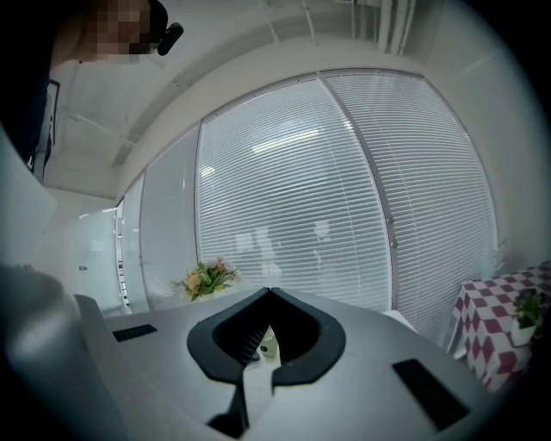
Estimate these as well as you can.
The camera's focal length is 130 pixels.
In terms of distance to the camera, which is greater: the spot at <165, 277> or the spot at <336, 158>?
The spot at <165, 277>, by depth.
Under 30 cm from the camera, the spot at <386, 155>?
No
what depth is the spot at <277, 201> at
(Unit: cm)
The camera is 64.2 cm from the spot at <277, 201>.
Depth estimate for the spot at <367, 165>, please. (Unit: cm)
51.7 cm, roughly.
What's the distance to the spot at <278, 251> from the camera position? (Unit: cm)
Somewhere near 61.9 cm.
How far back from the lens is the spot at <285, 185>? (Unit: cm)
Estimated at 63.7 cm.
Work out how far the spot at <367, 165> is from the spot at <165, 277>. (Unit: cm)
About 161.7 cm.
